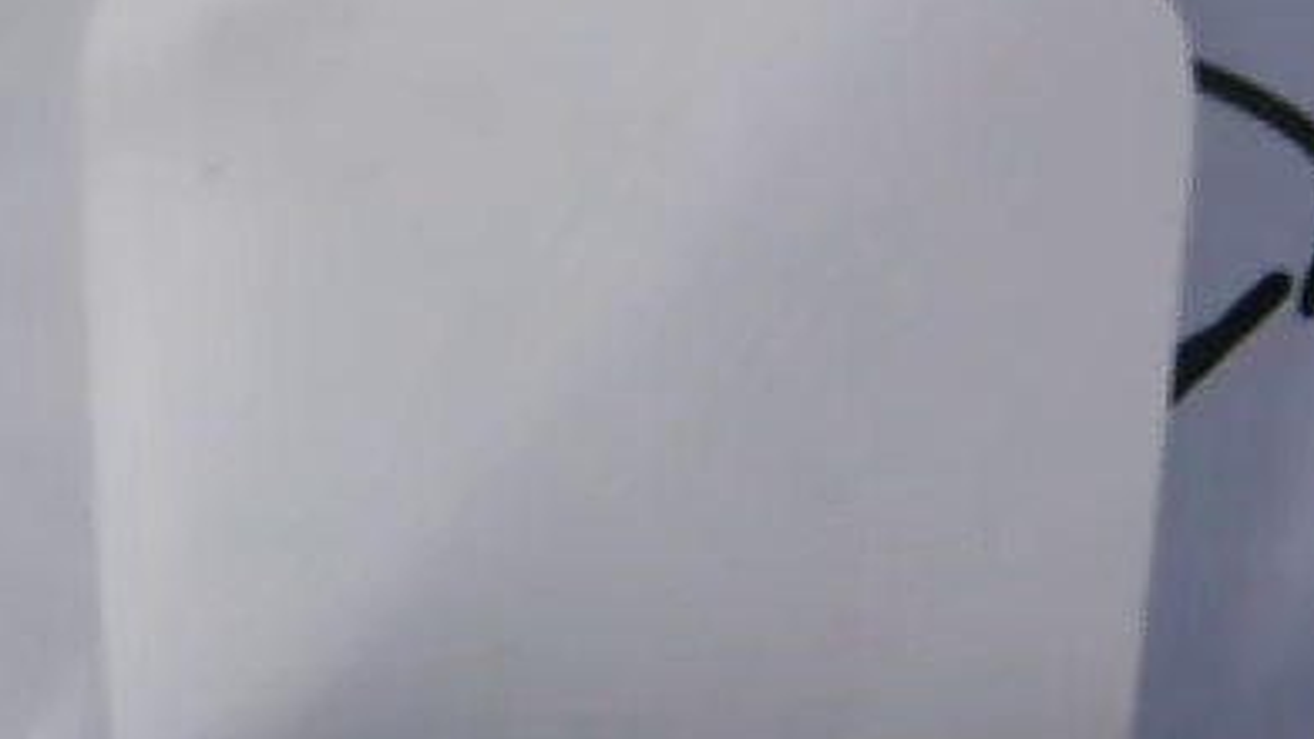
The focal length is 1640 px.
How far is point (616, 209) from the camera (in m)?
0.09
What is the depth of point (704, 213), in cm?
8.6
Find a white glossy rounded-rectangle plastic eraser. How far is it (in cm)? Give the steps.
Location: (636, 243)
Edges: (109, 607), (1140, 607)
Size in the image = 1140 - 109 = 1031 px
Physical size ≈ 5.8 cm
Distance from the camera = focal length * physical size / size in the image = 1640 * 5.8 / 1031 = 9.2 cm
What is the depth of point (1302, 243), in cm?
13.7
